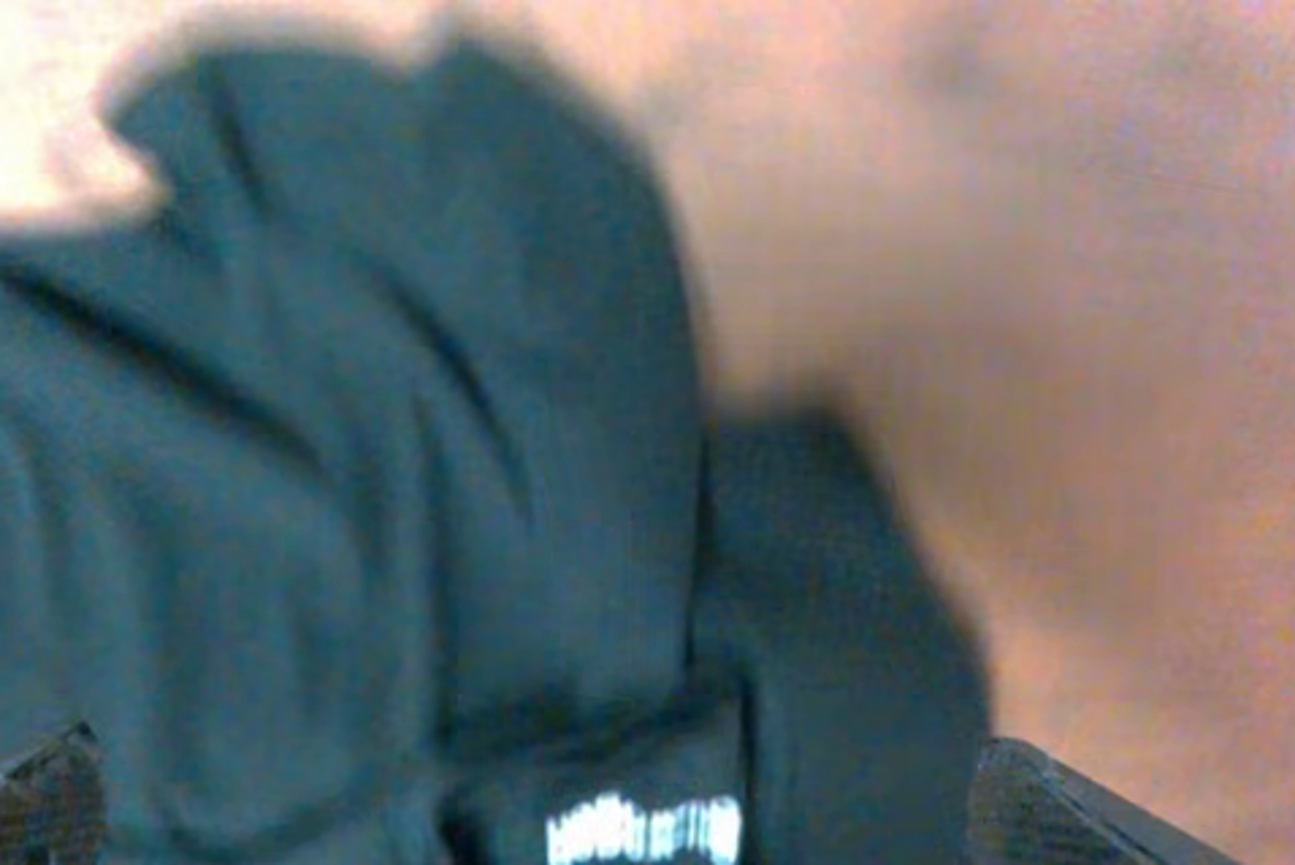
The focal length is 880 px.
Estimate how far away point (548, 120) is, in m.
0.31
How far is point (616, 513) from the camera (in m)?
0.27
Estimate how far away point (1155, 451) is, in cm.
24.7
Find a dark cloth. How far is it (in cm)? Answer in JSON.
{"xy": [239, 475], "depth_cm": 30.3}
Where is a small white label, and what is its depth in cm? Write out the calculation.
Pixel: (608, 831)
Edges: (548, 833), (740, 829)
Apparent size = √((740 − 548)² + (833 − 829)²) = 192 px
Real size ≈ 5.3 cm
Distance from the camera = focal length × real size ÷ apparent size = 880 × 5.3 ÷ 192 = 24.3 cm
